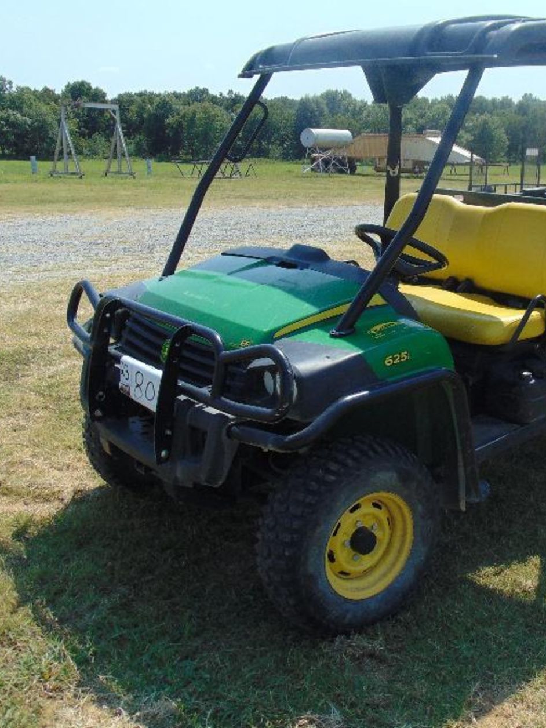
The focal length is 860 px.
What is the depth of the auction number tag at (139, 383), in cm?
318.8
